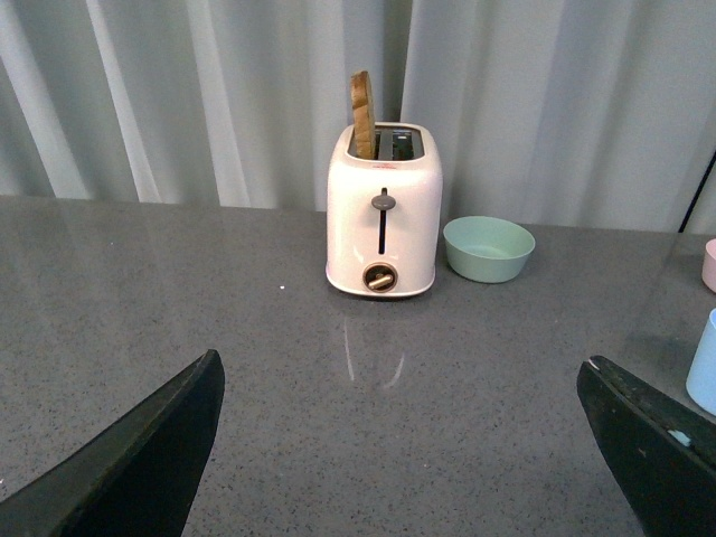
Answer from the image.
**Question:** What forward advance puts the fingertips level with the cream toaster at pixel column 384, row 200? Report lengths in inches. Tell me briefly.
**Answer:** Around 13.6 inches to go.

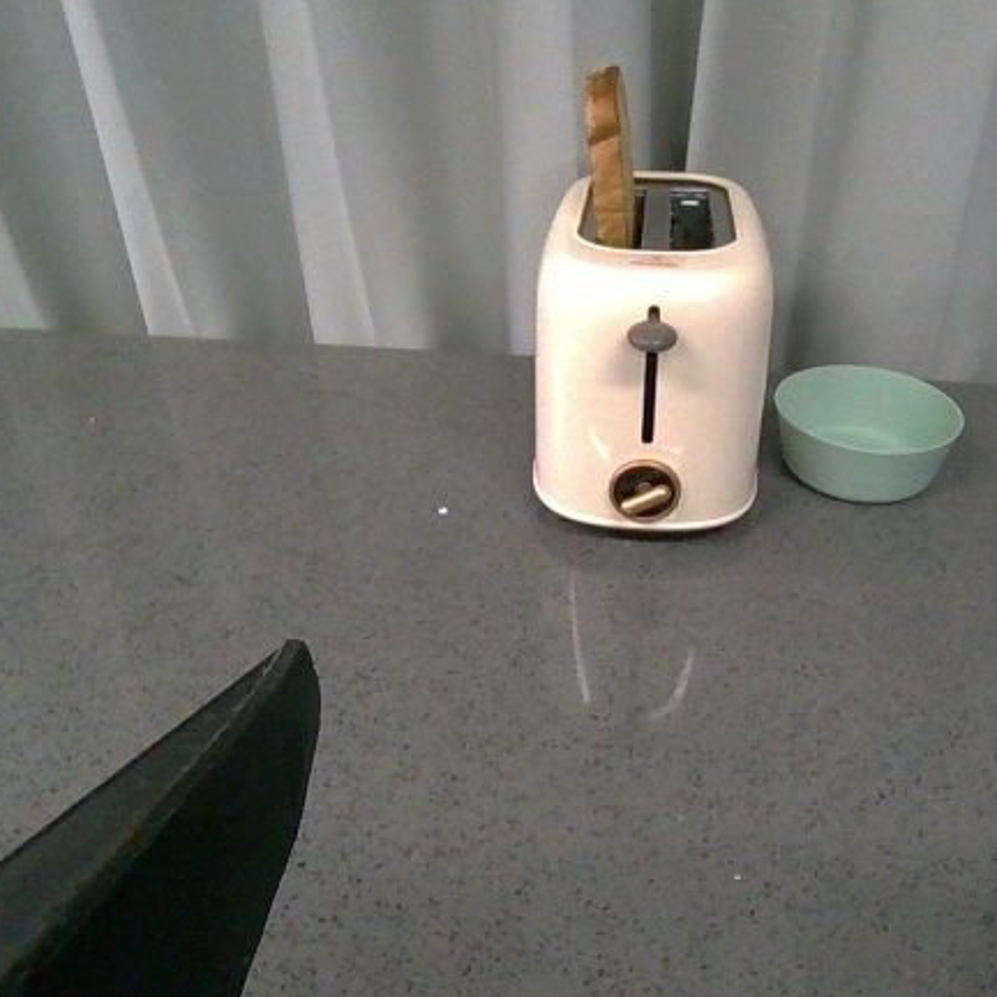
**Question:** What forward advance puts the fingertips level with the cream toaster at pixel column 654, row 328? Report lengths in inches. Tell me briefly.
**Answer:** Around 13.9 inches to go.

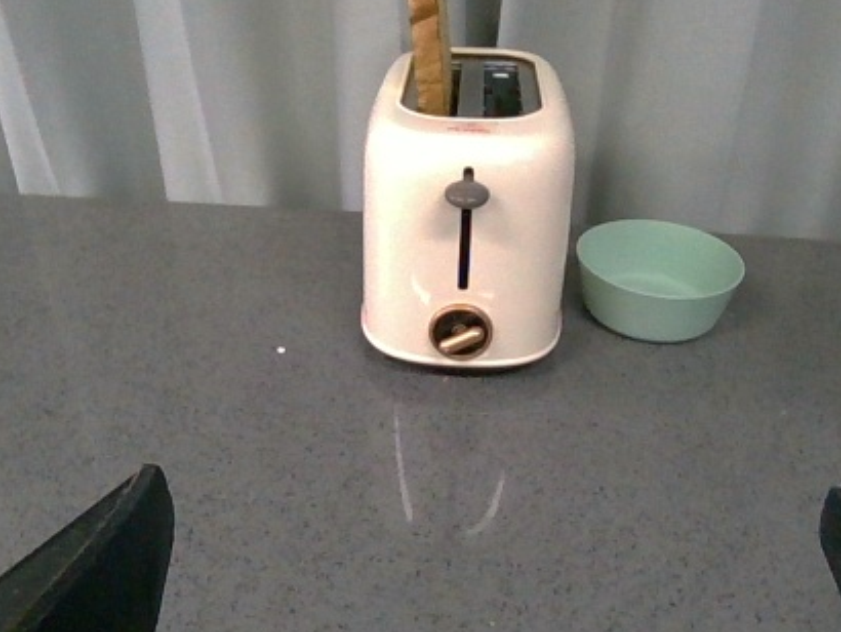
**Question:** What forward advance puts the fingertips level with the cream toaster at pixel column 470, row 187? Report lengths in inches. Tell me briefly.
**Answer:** Around 13.8 inches to go.

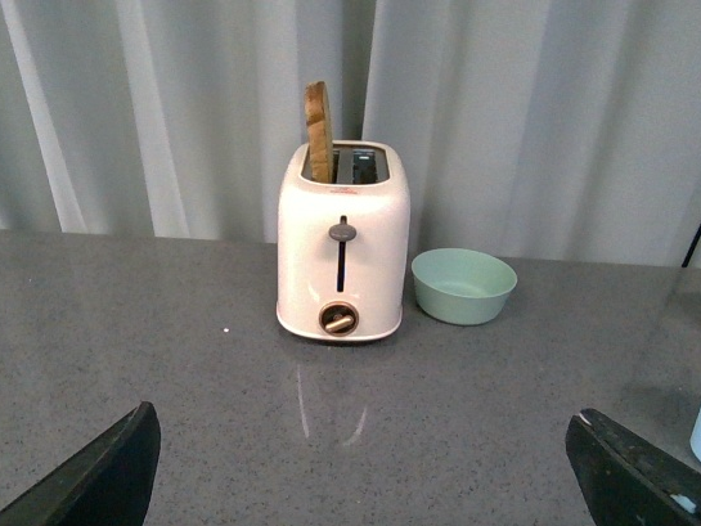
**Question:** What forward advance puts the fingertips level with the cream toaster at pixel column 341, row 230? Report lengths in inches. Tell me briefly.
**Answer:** Around 13.6 inches to go.

